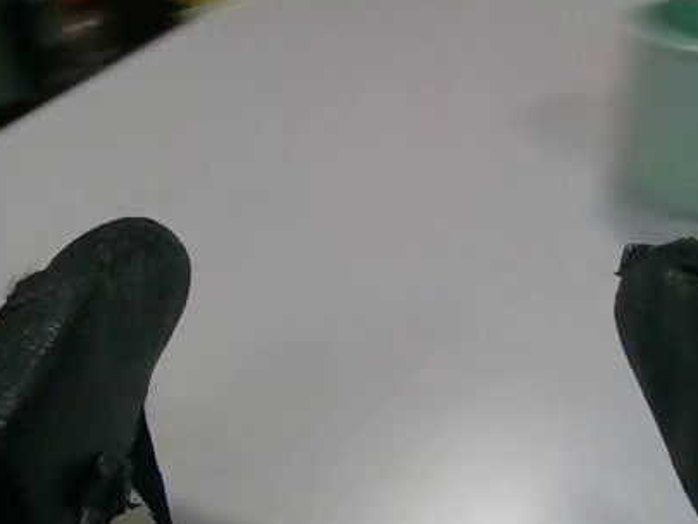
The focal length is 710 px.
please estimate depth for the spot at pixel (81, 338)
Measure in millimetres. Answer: 70
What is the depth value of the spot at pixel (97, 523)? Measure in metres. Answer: 0.075
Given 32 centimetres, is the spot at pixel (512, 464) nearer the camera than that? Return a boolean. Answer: true
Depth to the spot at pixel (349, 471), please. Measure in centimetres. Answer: 23.3
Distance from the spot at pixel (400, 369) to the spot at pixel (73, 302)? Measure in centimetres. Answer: 20.1
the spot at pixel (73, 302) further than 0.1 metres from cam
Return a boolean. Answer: false
